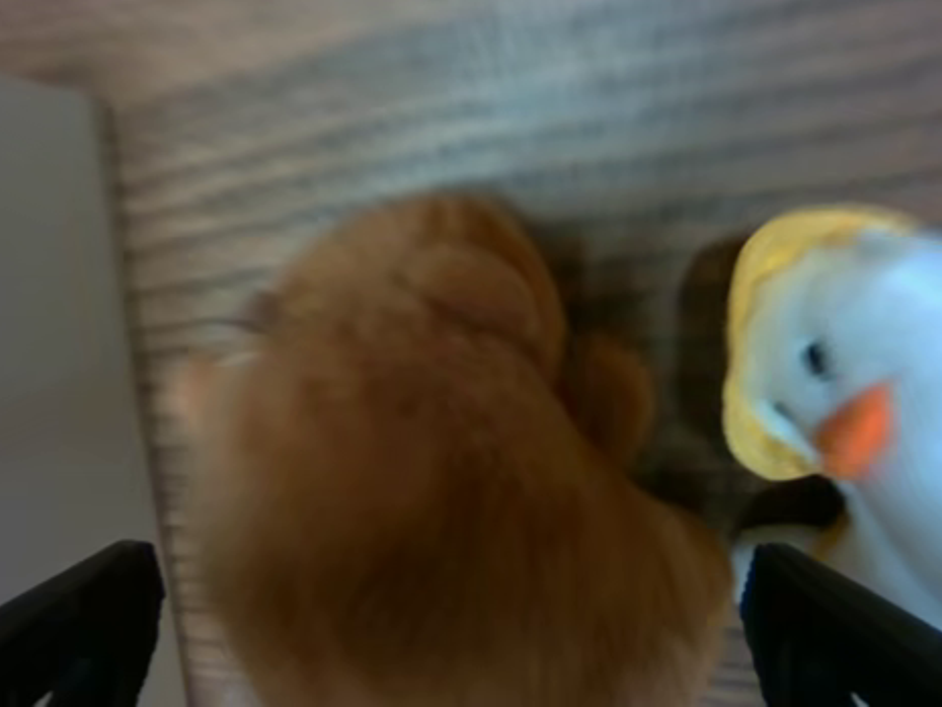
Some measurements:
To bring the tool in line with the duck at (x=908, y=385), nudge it right.
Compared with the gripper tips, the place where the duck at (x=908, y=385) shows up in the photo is higher.
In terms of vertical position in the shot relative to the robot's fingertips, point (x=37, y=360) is further up.
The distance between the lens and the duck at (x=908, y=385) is 9.6cm.
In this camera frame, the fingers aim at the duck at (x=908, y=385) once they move up.
